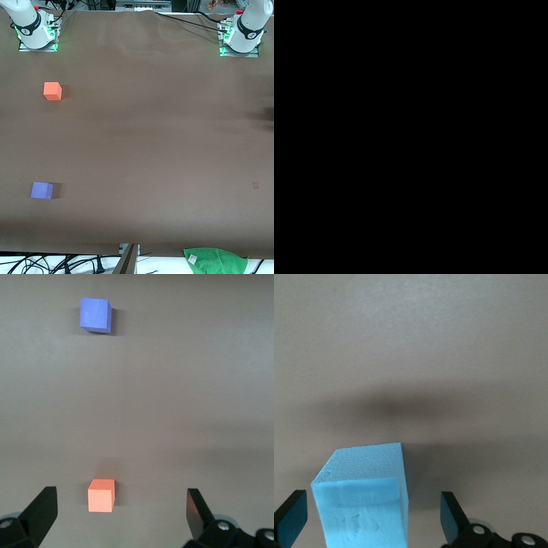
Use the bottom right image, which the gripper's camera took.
Give the horizontal offset in the image from the fingertips to the block located at [364, 498].
Left 4mm
